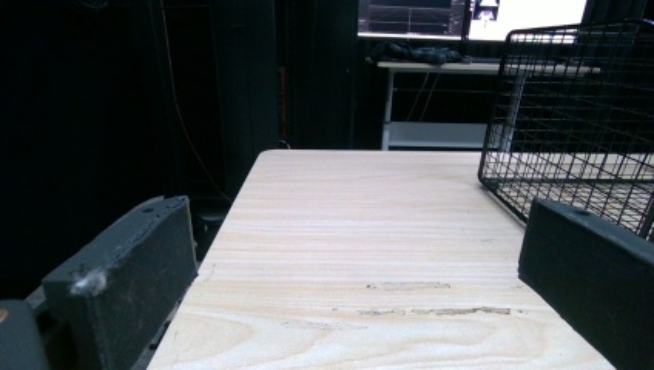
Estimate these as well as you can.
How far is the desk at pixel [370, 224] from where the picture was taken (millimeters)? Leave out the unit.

314

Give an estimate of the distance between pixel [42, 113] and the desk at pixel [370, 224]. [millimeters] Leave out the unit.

966

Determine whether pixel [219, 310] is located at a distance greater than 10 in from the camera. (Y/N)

N

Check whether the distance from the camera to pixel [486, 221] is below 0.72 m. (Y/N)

Y

